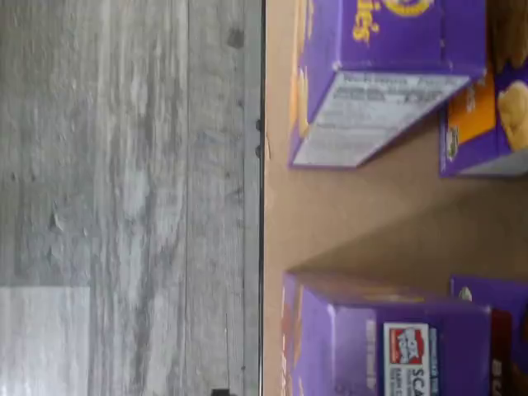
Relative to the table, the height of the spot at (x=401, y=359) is 0.20 meters.
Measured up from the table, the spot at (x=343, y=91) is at 0.18 meters.
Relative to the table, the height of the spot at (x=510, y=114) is 0.10 meters.
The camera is 0.34 meters above the table.
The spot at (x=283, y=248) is 0.00 meters above the table.
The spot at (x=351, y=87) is 0.18 meters above the table.
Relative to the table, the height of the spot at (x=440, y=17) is 0.20 meters.
